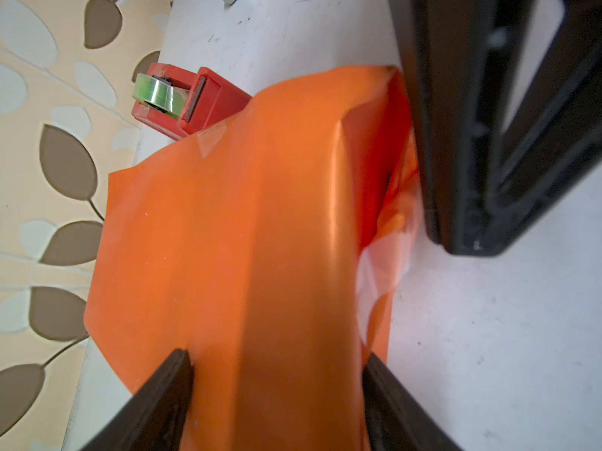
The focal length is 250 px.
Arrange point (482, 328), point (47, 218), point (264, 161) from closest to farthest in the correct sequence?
point (264, 161) < point (482, 328) < point (47, 218)

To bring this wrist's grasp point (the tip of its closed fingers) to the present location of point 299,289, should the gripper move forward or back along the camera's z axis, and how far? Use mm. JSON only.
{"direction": "back", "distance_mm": 19}

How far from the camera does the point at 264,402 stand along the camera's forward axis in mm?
73

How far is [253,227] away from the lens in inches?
3.37

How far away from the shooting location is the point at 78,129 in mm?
384

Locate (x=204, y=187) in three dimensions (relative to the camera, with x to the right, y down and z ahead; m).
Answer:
(-0.049, -0.018, 0.123)

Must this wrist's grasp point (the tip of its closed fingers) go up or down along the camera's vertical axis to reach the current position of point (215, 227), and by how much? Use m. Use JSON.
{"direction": "up", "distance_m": 0.050}

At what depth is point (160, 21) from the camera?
0.508m

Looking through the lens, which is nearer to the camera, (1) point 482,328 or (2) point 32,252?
(1) point 482,328

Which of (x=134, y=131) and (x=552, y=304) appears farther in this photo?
(x=134, y=131)

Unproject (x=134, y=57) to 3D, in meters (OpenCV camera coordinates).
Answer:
(-0.330, -0.311, 0.462)

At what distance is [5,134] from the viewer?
31.5 centimetres

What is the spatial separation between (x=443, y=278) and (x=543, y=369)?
0.136 feet

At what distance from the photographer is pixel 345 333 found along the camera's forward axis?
6.8cm

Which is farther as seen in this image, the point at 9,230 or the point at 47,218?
the point at 47,218

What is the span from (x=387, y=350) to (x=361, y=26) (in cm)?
20.2

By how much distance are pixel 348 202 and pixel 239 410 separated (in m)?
0.066

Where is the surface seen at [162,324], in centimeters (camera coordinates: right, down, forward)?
(-6.9, 4.5, 11.7)

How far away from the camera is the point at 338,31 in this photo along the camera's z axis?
0.660 feet

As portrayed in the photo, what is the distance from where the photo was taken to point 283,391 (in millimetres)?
71

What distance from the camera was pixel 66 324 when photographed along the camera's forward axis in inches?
14.22

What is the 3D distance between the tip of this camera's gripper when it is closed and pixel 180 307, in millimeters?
50

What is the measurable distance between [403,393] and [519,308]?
6.6cm

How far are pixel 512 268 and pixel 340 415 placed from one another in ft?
0.305

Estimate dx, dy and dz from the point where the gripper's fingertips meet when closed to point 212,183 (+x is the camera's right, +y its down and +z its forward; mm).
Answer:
(-33, -70, 25)

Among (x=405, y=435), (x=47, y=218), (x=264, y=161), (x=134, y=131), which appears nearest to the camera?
(x=405, y=435)

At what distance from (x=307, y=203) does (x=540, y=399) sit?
10.8cm
